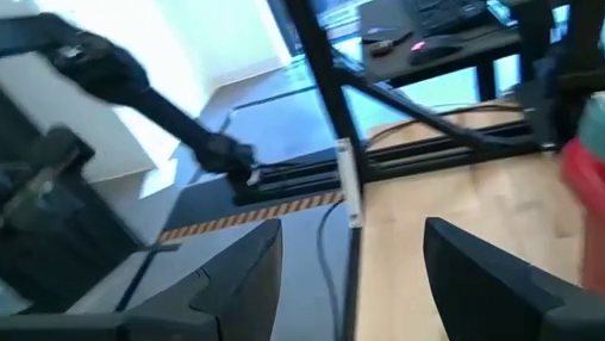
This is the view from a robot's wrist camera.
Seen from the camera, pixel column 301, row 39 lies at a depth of 572 mm.
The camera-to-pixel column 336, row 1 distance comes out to 3448 mm.
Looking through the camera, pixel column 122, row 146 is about 2961 mm away.
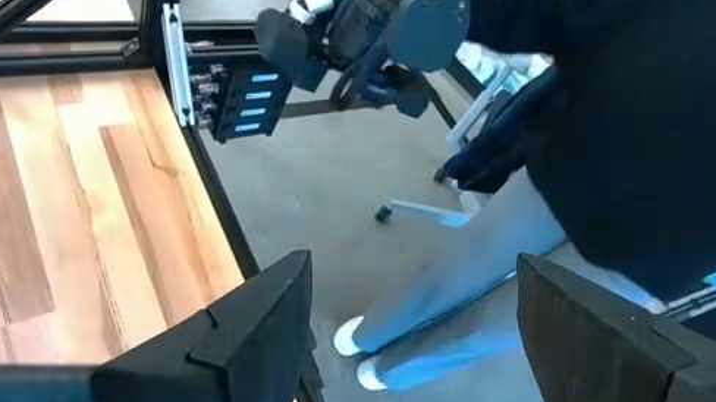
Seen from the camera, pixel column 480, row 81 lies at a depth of 2300 mm.
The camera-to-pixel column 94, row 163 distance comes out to 560 mm.
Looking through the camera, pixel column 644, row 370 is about 61 mm away.
